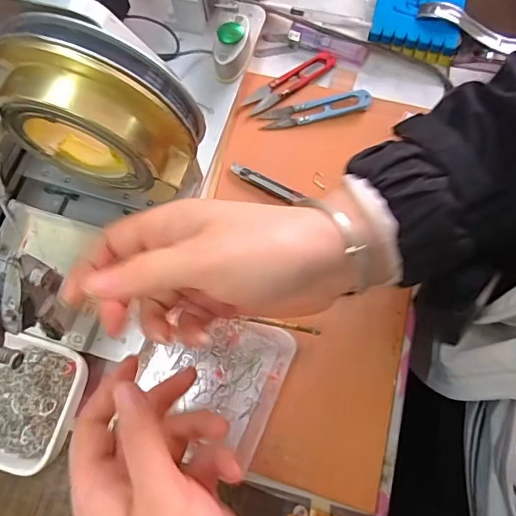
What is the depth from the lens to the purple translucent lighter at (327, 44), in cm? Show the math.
Edge pixels: (287, 32), (366, 59)
True size parallel to the image plane ≈ 8.2 cm
Size in the image = √((366 - 287)² + (59 - 32)²) = 83 px
Focal length ≈ 470 px
Distance = focal length × true size / size in the image = 470 × 8.2 / 83 = 46.4 cm
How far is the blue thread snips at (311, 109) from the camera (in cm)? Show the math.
Edge pixels: (264, 124), (372, 99)
True size parallel to the image plane ≈ 10.0 cm
Size in the image = √((372 - 264)² + (124 - 99)²) = 111 px
Distance = focal length × true size / size in the image = 470 × 10.0 / 111 = 42.3 cm
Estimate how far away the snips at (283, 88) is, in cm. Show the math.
Edge pixels: (247, 110), (334, 54)
True size parallel to the image plane ≈ 9.7 cm
Size in the image = √((334 - 247)² + (110 - 54)²) = 103 px
Distance = focal length × true size / size in the image = 470 × 9.7 / 103 = 44.3 cm
